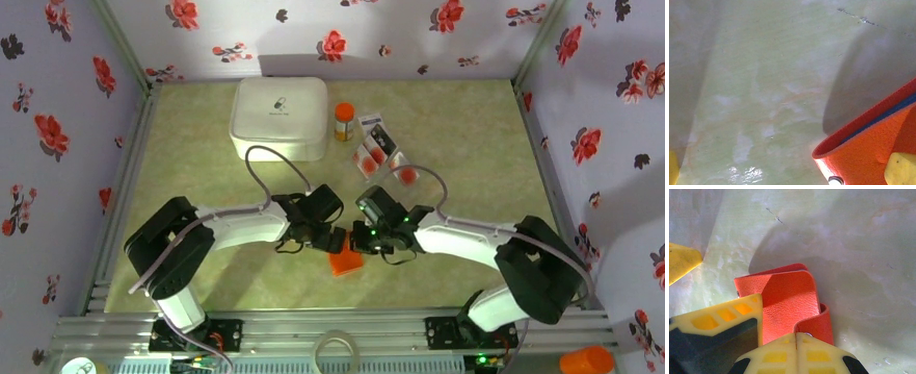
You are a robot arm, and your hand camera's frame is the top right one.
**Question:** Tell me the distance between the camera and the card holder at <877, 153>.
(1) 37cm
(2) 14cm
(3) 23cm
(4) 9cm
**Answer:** (4) 9cm

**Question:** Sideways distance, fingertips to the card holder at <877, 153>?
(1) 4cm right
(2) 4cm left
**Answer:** (1) 4cm right

